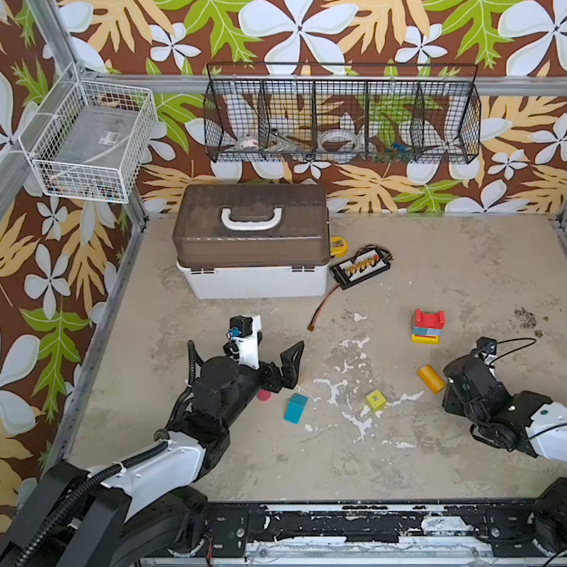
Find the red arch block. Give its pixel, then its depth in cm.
(421, 319), 95.1 cm
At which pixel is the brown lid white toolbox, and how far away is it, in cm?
(256, 242), 89.1 cm
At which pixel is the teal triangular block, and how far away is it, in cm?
(294, 409), 88.1 cm
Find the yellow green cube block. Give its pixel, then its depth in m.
(375, 400), 0.876 m
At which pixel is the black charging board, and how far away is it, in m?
(370, 260), 1.110 m
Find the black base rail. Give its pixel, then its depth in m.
(447, 527), 0.764 m
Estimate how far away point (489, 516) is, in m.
0.769
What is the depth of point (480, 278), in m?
1.101
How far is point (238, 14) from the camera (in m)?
0.852
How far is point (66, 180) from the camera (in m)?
0.790
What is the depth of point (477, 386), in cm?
68.1
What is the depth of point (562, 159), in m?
1.127
